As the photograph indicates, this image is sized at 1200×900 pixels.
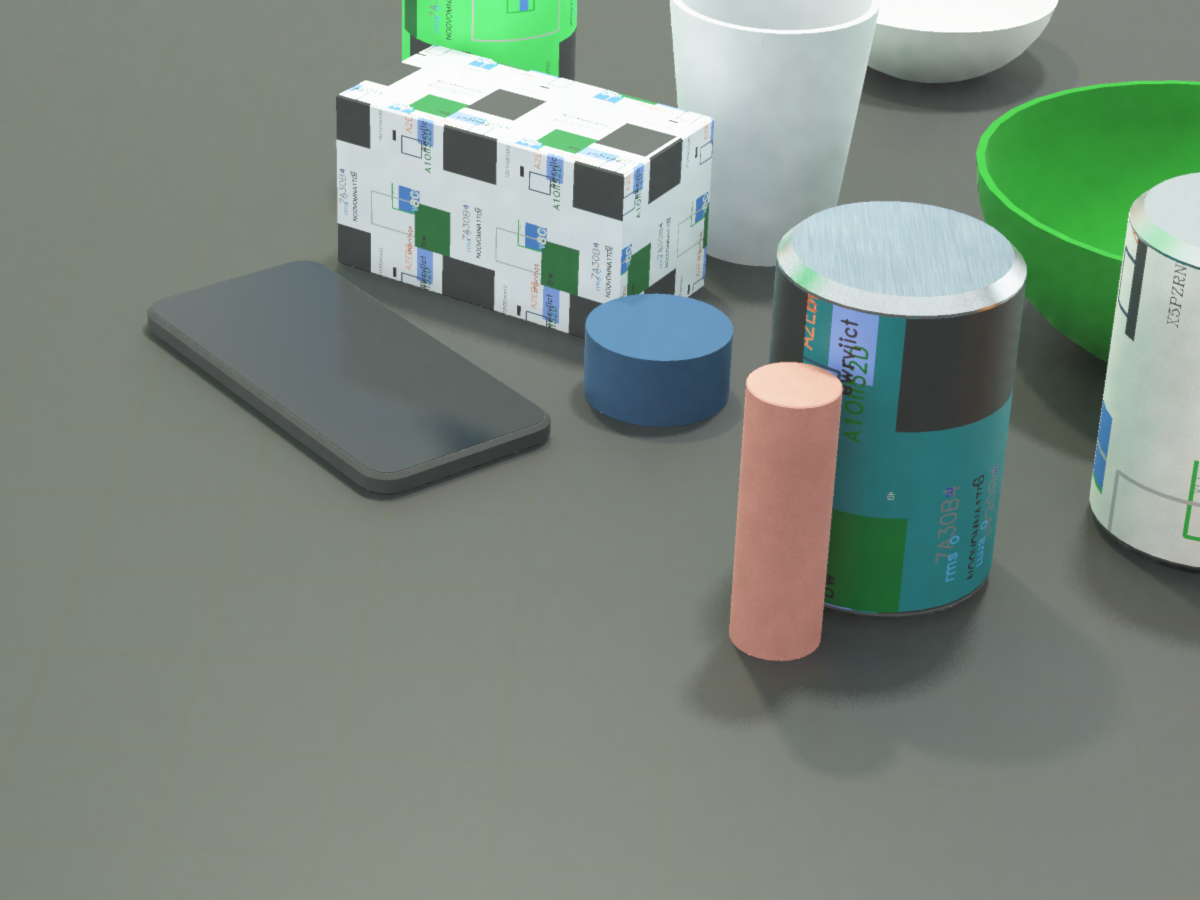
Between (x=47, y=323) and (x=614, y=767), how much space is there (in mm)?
331

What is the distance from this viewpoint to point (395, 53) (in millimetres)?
1242

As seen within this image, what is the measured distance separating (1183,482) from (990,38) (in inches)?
15.08

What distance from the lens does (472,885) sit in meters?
0.730

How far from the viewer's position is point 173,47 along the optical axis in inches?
48.77

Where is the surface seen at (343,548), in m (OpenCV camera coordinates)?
(-0.081, 0.031, 0.874)

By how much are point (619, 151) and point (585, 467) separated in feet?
0.414

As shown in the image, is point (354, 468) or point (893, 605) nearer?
point (893, 605)

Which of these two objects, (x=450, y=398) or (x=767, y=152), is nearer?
(x=450, y=398)

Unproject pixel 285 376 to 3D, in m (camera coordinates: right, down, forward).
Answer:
(-0.108, -0.025, 0.955)

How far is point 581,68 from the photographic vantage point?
1234 millimetres

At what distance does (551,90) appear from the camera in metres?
1.030

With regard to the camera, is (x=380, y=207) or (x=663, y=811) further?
(x=380, y=207)

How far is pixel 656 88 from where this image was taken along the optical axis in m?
1.216

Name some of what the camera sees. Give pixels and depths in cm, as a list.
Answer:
- cap (657,360): 93.7 cm
- can (906,393): 80.6 cm

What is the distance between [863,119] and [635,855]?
0.525 metres

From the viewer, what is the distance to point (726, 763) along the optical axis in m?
0.781

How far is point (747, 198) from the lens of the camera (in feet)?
3.434
